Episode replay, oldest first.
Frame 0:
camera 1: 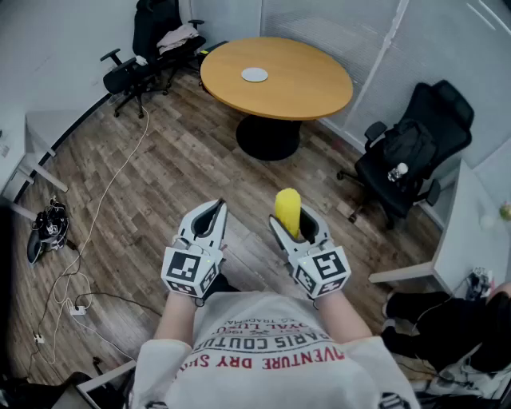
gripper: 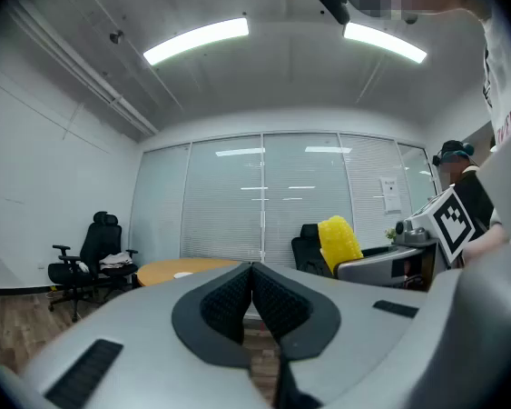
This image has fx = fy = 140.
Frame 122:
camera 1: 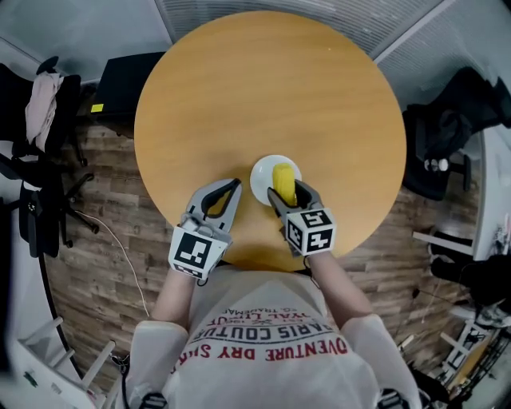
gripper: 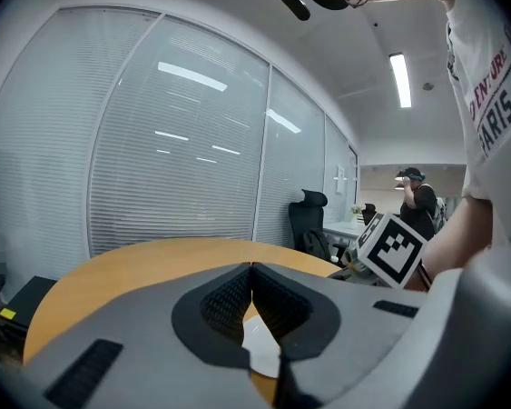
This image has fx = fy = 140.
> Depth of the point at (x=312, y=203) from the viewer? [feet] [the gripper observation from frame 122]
That's 4.1 feet.
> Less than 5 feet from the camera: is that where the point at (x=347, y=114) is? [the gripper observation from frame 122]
No.
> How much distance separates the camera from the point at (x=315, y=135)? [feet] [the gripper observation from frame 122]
Around 5.0 feet.
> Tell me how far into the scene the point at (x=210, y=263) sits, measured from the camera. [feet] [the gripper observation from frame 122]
Depth: 1.7 feet.
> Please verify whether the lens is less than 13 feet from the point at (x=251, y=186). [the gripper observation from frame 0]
Yes.
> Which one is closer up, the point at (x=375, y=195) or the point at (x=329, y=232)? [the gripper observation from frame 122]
The point at (x=329, y=232) is the nearer one.
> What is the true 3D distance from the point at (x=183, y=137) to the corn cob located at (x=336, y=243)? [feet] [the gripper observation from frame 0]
Roughly 8.1 feet.
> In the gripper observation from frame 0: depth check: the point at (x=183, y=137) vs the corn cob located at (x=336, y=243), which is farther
The farther one is the point at (x=183, y=137).
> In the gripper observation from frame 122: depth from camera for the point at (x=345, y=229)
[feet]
About 4.9 feet.
